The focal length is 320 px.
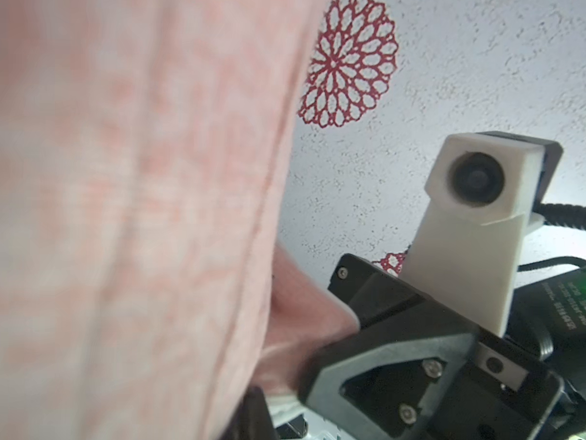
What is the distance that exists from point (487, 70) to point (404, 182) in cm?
18.1

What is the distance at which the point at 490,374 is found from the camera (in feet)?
0.50

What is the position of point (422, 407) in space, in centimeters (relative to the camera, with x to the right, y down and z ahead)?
(5.2, 7.3, 14.1)

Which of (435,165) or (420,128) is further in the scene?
(420,128)

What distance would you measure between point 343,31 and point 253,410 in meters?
0.51

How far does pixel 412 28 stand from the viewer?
46.7 centimetres

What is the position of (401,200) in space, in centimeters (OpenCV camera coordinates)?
(18.2, -3.1, 58.4)

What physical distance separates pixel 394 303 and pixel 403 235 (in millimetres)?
484

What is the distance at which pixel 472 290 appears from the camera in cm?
16.5

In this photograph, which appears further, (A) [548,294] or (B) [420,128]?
(B) [420,128]

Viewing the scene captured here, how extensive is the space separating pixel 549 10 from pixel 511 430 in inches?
19.49

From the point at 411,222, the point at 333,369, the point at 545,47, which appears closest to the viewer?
the point at 333,369

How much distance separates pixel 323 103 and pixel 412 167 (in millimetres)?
175

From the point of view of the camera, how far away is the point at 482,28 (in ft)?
1.50

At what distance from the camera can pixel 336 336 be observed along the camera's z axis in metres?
0.12

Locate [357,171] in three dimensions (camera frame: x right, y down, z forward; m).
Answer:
(0.106, -0.078, 0.572)

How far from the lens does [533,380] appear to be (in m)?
0.14

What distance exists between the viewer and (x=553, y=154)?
0.15 m

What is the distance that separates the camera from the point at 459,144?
0.15 meters

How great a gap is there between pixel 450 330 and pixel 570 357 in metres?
0.11

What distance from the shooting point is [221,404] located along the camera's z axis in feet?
0.26

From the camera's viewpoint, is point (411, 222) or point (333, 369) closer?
point (333, 369)

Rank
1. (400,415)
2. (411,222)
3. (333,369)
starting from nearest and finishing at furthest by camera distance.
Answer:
1. (333,369)
2. (400,415)
3. (411,222)
